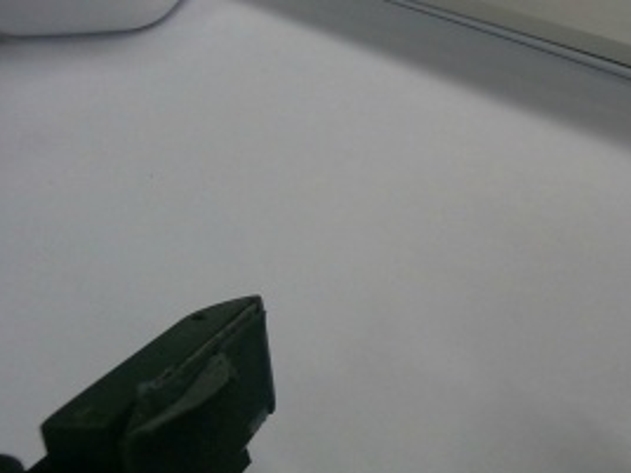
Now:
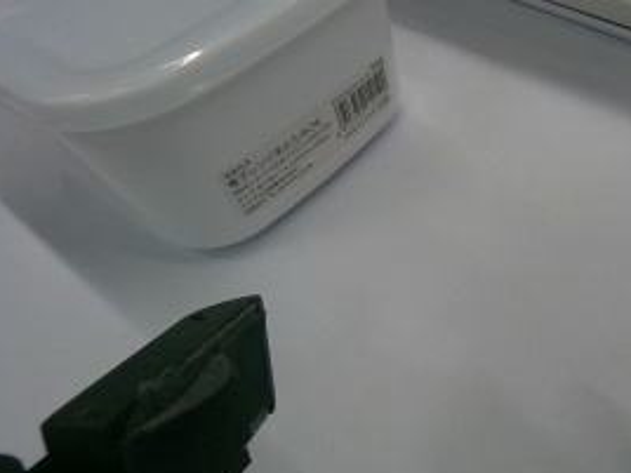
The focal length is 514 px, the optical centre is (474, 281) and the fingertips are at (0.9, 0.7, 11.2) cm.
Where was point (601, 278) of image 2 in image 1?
[600, 300]
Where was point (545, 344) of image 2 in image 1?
[550, 362]
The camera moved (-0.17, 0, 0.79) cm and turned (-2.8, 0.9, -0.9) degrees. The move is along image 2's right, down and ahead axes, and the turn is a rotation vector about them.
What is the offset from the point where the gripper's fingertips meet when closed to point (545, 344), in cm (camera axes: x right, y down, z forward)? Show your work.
In image 1: (550, 362)
Lens distortion: small
Without the rotation = (550, 362) rotated by (2.8, -0.9, 0.9) degrees = (540, 337)
Parallax in y = 337 − 344 = -7 px, too small to triangulate
Depth by eye ≈ 14.4 cm
Right of the camera = (x − centre x) × depth ÷ focal length = (545 − 474) × 14.4 ÷ 514 = 2.0 cm
Down from the camera = (y − centre y) × depth ÷ focal length = (344 − 281) × 14.4 ÷ 514 = 1.8 cm
From the fingertips = (right, down, depth) − fingertips = (2.0, 1.8, 14.4) − (0.9, 0.7, 11.2) = (1.1, 1.1, 3.2) cm
Between the fingers? no
